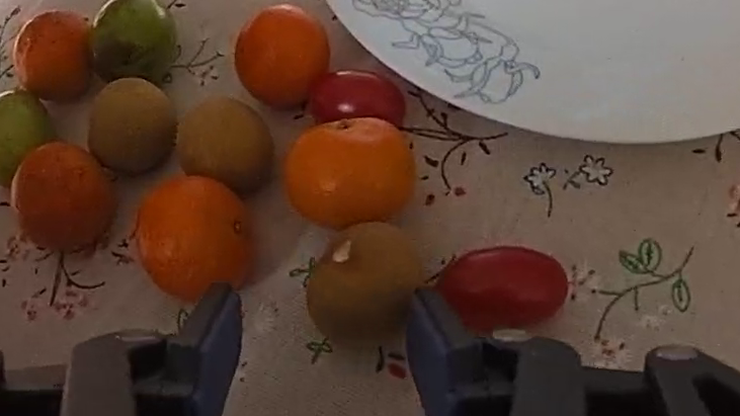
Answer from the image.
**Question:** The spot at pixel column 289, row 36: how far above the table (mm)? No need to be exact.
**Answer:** 21 mm

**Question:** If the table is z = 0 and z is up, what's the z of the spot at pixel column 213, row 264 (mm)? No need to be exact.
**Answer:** 20 mm

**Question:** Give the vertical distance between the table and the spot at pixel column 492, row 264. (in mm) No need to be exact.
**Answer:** 16 mm

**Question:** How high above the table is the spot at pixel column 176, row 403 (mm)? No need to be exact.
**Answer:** 93 mm

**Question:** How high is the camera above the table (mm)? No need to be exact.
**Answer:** 182 mm

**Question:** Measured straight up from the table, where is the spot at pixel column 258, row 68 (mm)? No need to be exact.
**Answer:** 16 mm

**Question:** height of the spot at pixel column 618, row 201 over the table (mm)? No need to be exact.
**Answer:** 0 mm

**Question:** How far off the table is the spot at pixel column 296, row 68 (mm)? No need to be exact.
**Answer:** 16 mm

